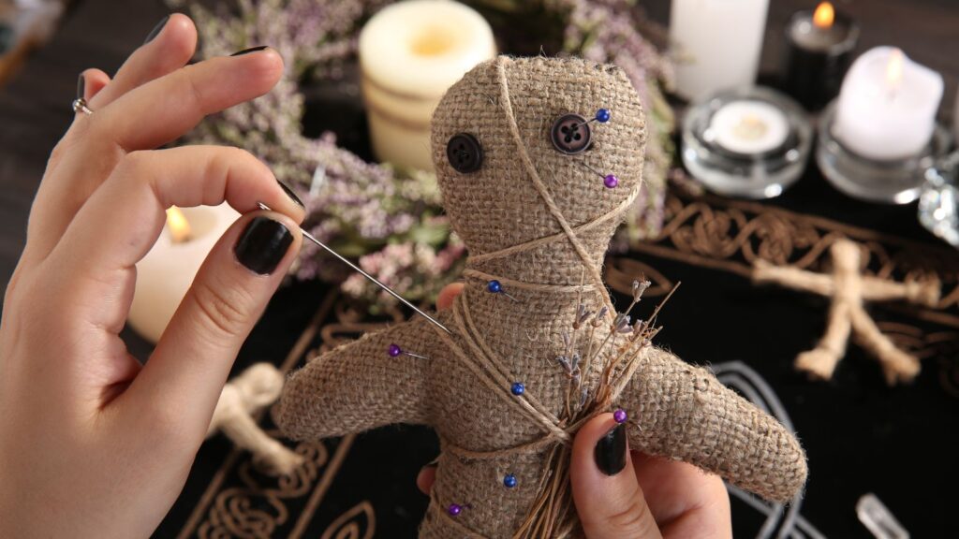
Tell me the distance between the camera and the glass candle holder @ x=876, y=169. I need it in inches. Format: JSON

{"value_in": 31}

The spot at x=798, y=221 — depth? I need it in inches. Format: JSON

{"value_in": 31}

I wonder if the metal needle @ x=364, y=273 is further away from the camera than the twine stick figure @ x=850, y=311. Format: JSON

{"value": false}

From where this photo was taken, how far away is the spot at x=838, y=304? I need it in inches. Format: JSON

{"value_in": 29}

